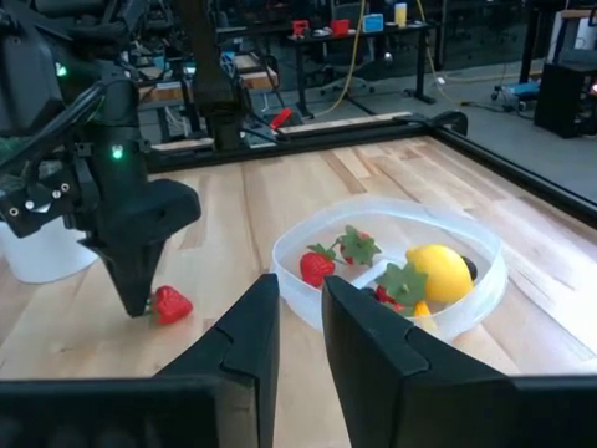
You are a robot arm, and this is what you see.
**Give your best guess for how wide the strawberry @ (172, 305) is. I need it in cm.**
The strawberry @ (172, 305) is roughly 3.2 centimetres across.

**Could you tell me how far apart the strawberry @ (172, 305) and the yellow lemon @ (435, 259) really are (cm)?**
The segment joining the strawberry @ (172, 305) and the yellow lemon @ (435, 259) has a length of 22.3 centimetres.

